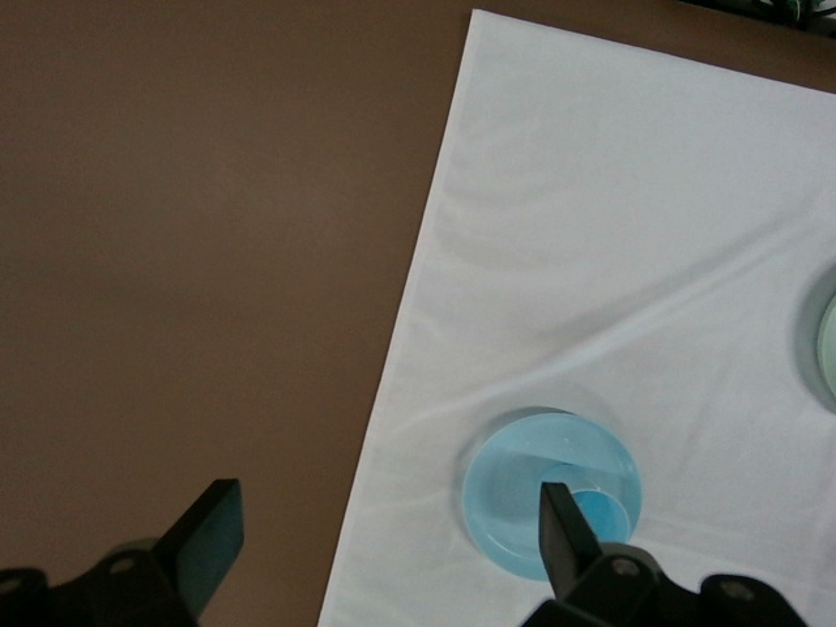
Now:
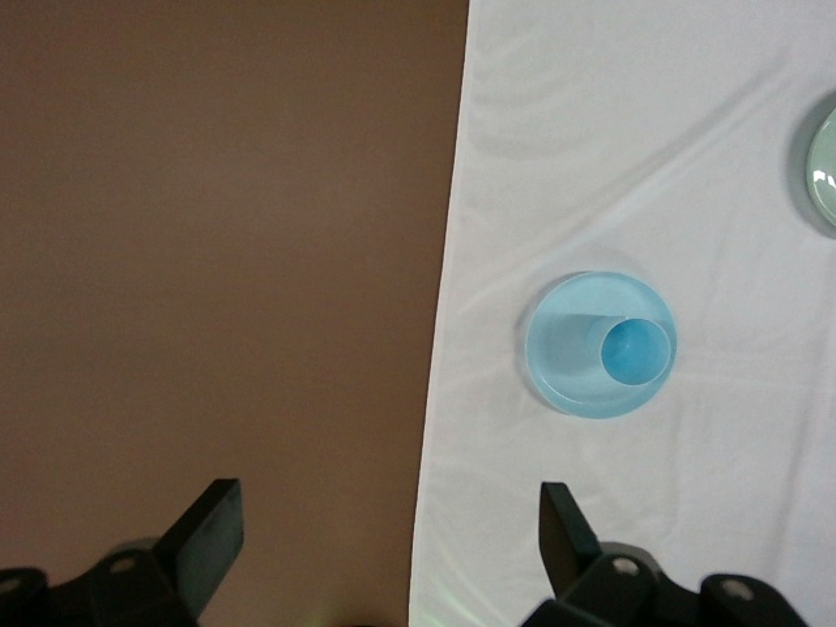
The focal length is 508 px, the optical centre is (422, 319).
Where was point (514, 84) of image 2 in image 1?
[496, 180]
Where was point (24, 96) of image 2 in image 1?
out of view
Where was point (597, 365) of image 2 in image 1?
hidden
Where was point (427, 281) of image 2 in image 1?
[362, 389]
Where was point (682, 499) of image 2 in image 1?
out of view
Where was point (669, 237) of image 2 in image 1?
[650, 383]
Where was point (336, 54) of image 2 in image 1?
[293, 111]
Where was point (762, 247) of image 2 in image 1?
[755, 412]
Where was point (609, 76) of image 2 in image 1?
[608, 189]
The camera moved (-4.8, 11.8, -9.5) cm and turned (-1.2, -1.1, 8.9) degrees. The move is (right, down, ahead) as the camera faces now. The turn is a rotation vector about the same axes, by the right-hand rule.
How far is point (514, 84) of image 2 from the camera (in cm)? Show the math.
Same point in image 1: (496, 180)
Lens distortion: small
Corrected for the turn = (496, 180) rotated by (1.2, 1.1, -8.9) degrees = (483, 158)
Parallax in y = 158 - 84 = 74 px
Pixels from centre = 158 - 319 = -161 px
Depth = (focal length * move down - pixels from centre * move ahead) / parallax = (508 * 11.8 - (-161) * (-9.5)) / 74 = (5994.4 - 1529.5) / 74 = 4464.9 / 74 = 60.3 cm
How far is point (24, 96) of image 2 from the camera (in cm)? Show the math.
Same point in image 1: out of view, so can't triangulate
Depth ≈ 61.5 cm
